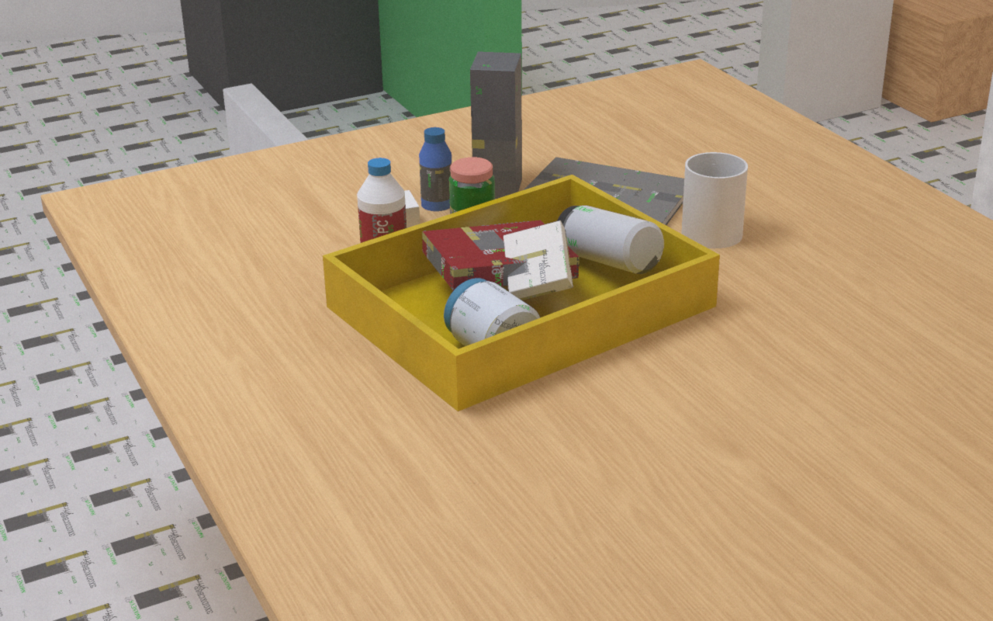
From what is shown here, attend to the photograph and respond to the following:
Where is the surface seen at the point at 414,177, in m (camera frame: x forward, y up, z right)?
(2.236, 0.202, -0.124)

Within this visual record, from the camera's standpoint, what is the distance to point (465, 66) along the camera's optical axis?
12.484 feet

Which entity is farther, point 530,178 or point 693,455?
point 530,178

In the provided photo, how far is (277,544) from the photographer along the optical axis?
148.4cm

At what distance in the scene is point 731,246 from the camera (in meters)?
2.027

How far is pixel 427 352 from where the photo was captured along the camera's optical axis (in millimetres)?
1704

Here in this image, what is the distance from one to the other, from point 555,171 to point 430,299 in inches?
15.93

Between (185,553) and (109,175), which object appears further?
(109,175)

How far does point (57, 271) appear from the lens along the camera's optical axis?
3.435 metres

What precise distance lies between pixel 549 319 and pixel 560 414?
0.374 ft

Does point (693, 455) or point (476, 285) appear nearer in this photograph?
point (693, 455)

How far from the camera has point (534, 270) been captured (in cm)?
180.3

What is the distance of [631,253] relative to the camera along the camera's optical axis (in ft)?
6.078

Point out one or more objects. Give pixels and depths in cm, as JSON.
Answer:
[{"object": "box", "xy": [539, 260], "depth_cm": 180.8}]

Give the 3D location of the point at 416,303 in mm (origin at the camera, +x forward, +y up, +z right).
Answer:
(1896, 8, -102)

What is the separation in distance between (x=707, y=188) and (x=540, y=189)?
0.743ft

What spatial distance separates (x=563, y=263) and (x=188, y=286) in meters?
0.515

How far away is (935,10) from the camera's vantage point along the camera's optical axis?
13.333 feet
